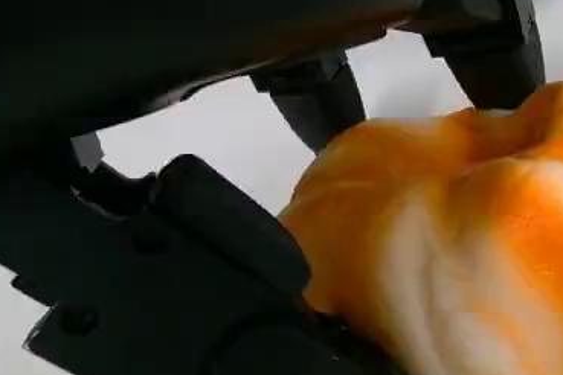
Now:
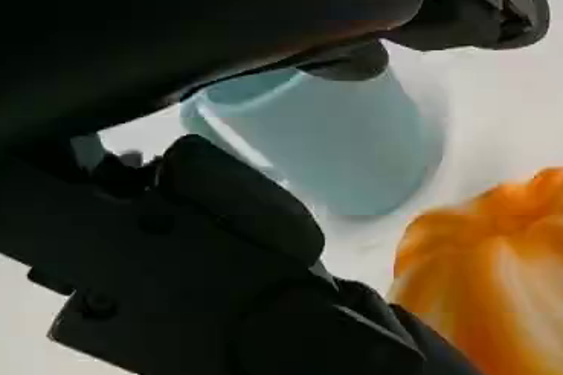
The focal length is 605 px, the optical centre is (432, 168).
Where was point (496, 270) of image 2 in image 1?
moved
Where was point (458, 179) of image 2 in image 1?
out of view
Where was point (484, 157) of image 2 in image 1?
out of view
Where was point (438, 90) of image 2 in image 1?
out of view
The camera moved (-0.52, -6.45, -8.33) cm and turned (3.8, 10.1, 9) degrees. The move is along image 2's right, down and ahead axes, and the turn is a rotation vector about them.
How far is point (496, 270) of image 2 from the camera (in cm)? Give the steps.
Same point in image 1: it moved, so can't triangulate
Estimated depth ≈ 18.6 cm
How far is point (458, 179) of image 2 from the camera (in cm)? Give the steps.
Same point in image 1: out of view, so can't triangulate
Estimated depth ≈ 30.6 cm
